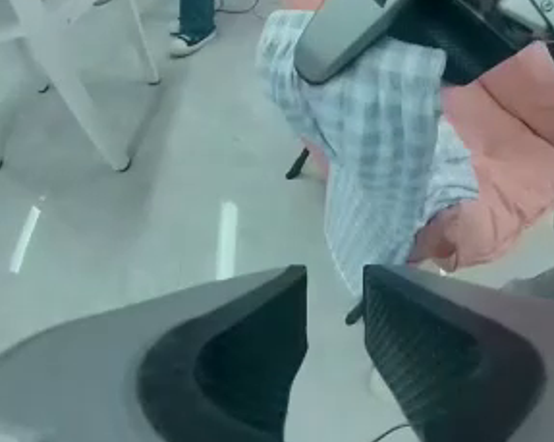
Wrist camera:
Prompt: How far away from the viewer does point column 228, row 109 sit?
Response: Around 1.209 metres.

Prompt: From this vantage point, how far off is point column 178, row 284?
Response: Around 0.923 metres.

Prompt: Would point column 495, row 232 be farther from the viewpoint than point column 153, row 157? (Y/N)
Response: N.

Prompt: What is the range offset of point column 78, row 41 behind point column 471, row 126?
Response: Around 0.953 metres.

